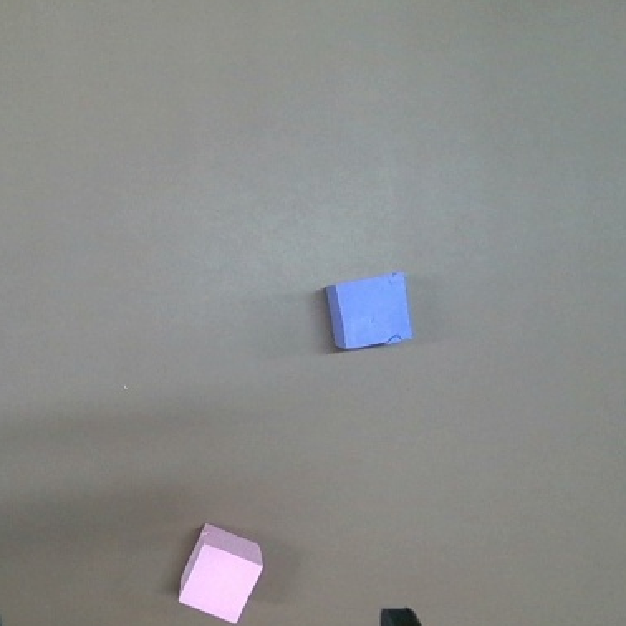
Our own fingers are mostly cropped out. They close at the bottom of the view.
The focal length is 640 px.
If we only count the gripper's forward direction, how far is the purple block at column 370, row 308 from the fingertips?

40.9 cm.

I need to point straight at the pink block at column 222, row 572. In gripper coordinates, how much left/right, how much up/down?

Right: 0.3 cm and down: 15.9 cm.

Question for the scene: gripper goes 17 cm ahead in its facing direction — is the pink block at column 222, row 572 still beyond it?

Yes.

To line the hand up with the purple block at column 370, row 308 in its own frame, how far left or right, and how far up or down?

Right: 13.3 cm and up: 8.0 cm.

